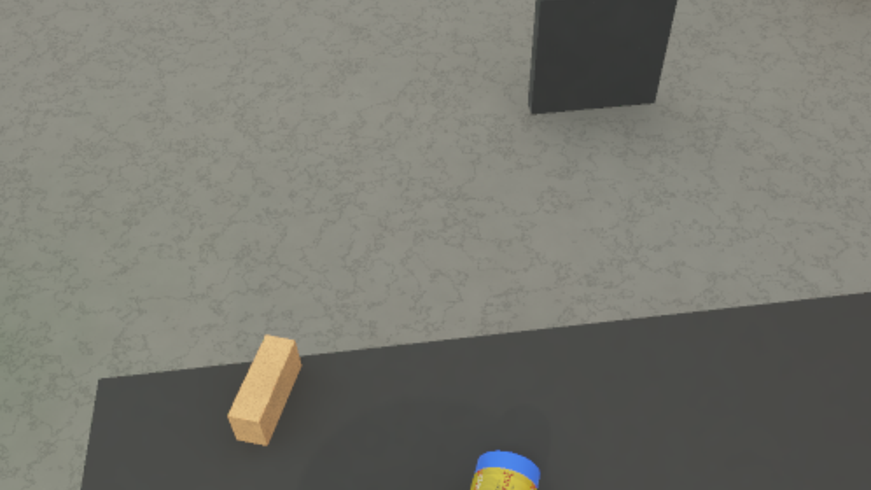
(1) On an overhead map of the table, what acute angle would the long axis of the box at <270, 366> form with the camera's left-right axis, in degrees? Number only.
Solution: 76
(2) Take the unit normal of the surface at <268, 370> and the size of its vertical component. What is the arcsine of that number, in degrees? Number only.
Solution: 89
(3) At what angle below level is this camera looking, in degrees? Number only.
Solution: 46
